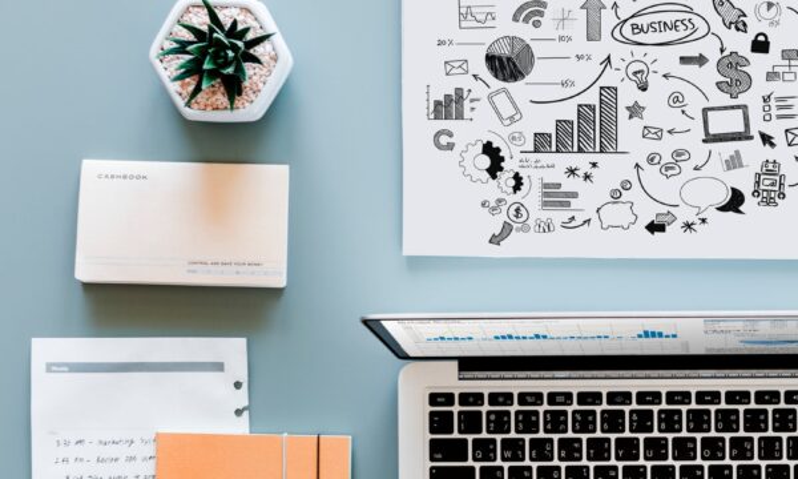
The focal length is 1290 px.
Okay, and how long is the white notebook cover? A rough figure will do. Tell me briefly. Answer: Around 148 millimeters long.
